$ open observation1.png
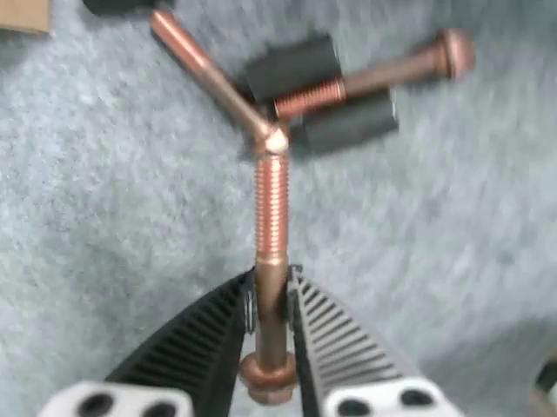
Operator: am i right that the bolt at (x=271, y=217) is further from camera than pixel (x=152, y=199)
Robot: no
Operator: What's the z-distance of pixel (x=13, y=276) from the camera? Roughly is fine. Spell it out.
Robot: two hundred fifteen millimetres
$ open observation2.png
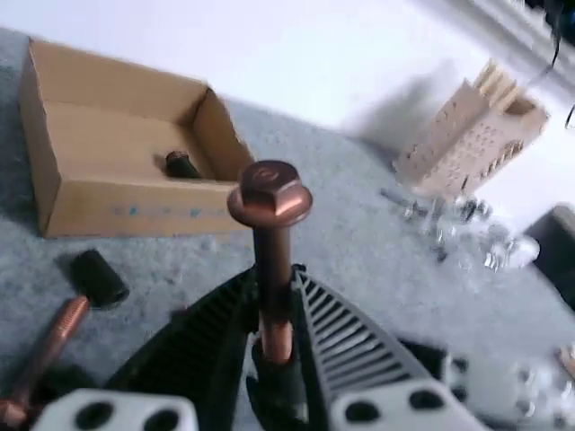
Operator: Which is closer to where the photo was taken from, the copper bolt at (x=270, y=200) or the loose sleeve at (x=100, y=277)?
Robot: the copper bolt
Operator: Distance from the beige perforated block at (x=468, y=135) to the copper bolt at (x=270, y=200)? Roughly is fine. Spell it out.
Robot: five hundred forty-two millimetres
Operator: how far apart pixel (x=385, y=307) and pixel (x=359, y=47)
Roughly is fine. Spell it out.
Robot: three hundred thirty-nine millimetres
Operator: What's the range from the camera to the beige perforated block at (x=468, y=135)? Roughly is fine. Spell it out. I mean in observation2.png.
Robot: five hundred sixty millimetres
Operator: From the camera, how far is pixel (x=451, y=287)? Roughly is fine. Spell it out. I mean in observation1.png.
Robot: one hundred seventy-nine millimetres
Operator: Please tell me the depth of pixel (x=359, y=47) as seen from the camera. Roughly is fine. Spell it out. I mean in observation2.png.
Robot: five hundred twenty-four millimetres
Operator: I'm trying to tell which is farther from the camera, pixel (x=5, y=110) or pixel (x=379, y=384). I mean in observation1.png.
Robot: pixel (x=5, y=110)
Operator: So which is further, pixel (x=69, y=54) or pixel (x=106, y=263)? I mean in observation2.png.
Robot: pixel (x=69, y=54)
